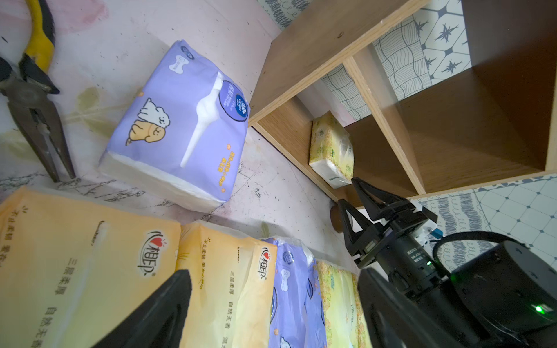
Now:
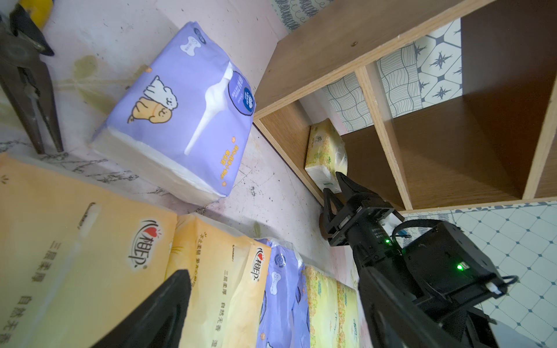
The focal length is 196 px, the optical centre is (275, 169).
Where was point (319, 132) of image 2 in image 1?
[321, 126]
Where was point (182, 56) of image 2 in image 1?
[171, 75]
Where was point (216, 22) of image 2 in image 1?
[207, 34]
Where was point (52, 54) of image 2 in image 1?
[58, 92]
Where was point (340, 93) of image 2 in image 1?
[343, 82]
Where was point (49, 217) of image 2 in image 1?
[65, 237]
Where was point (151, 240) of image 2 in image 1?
[158, 249]
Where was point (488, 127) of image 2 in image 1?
[502, 97]
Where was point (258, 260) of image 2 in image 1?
[265, 259]
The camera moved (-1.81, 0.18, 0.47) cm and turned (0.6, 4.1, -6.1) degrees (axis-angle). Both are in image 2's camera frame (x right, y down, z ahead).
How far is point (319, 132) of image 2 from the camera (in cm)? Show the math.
In image 1: (321, 126)
Lens distortion: small
With the camera's turn undone = (321, 126) rotated by (-0.6, -4.1, 6.1) degrees = (310, 133)
Shift in x = 310 − 319 = -9 px, too small to triangulate
Depth by eye ≈ 40.8 cm
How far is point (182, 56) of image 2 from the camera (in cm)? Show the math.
In image 1: (171, 75)
Lens distortion: small, but non-square pixels can throw off triangulation
Depth by eye ≈ 16.2 cm
